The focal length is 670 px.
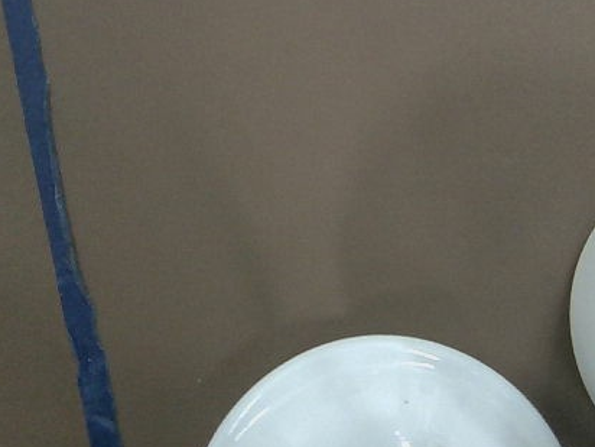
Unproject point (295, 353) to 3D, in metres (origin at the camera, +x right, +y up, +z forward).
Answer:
(0.000, -0.040, 0.208)

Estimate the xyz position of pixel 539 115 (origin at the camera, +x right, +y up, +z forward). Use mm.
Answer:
(77, 35, 209)

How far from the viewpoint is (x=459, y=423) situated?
0.631 ft

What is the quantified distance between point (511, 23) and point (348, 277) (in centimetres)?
9.8

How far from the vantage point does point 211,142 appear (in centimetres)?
21.5

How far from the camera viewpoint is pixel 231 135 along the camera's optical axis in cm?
21.5

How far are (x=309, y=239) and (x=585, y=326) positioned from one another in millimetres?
84

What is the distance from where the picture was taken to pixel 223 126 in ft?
0.71

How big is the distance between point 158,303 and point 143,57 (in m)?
0.08

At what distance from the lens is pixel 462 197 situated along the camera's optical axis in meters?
0.21

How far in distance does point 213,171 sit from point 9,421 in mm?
97

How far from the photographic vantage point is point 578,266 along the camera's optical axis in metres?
0.20

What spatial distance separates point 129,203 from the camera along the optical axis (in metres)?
0.22

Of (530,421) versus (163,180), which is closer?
(530,421)

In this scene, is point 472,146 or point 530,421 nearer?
point 530,421

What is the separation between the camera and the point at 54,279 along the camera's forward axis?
21.5 centimetres

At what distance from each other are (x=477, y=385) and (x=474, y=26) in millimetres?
112

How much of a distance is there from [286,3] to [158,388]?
12.8 cm

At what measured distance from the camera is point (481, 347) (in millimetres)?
204

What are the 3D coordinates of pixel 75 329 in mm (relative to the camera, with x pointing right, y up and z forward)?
(-68, -32, 214)

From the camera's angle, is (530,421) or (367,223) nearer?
(530,421)
